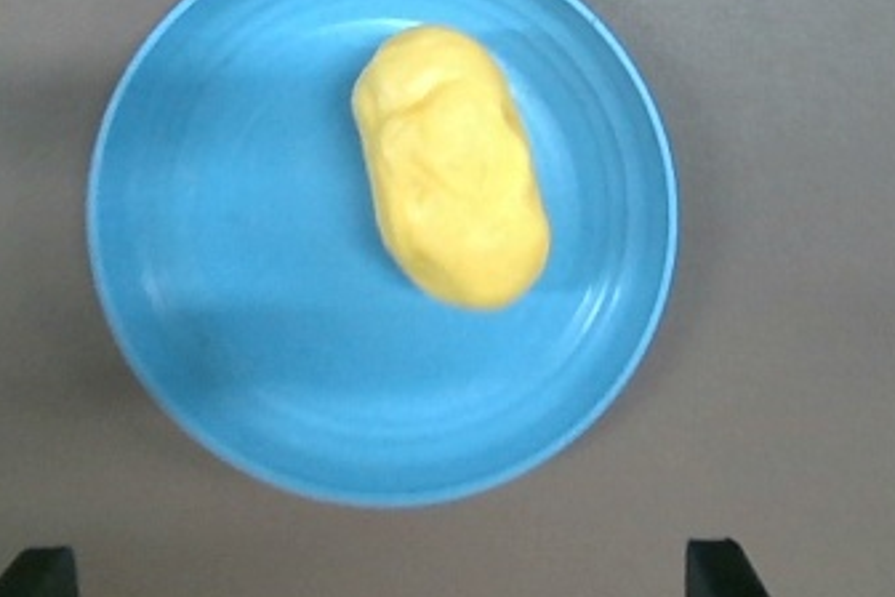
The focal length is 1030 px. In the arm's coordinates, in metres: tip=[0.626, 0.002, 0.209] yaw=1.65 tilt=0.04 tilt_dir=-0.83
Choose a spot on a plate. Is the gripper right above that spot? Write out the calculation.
Plate: at (265, 315)
Spot straight below the gripper: (427, 303)
Gap right in the image: about -0.059 m
Gap up in the image: about -0.012 m
Image right, in the arm's axes = (cos(yaw), sin(yaw)) = (cos(1.65), sin(1.65)) = (-0.079, 0.997)
Image up, in the arm's axes = (-sin(yaw), cos(yaw)) = (-0.997, -0.079)
Move = gap right * image right + gap up * image up = -0.059 * (-0.079, 0.997) + (-0.012) * (-0.997, -0.079) = (0.017, -0.058) m
Goal = tip + move = (0.626, 0.002) + (0.017, -0.058) = (0.643, -0.056) m
Length of the move = sqrt(0.017^2 + (-0.058)^2) = 0.060 m
Lined up (within 0.02 m)? 0.060 >= 0.02, so no
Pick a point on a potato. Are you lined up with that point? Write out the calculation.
Potato: at (448, 155)
Spot straight below the gripper: (427, 303)
Gap right in the image: about 0.008 m
Gap up in the image: about 0.049 m
Image right, in the arm's axes = (cos(yaw), sin(yaw)) = (cos(1.65), sin(1.65)) = (-0.079, 0.997)
Image up, in the arm's axes = (-sin(yaw), cos(yaw)) = (-0.997, -0.079)
Move = gap right * image right + gap up * image up = 0.008 * (-0.079, 0.997) + 0.049 * (-0.997, -0.079) = (-0.049, 0.004) m
Goal = tip + move = (0.626, 0.002) + (-0.049, 0.004) = (0.577, 0.006) m
Length of the move = sqrt((-0.049)^2 + 0.004^2) = 0.049 m
Lined up (within 0.02 m)? 0.049 >= 0.02, so no
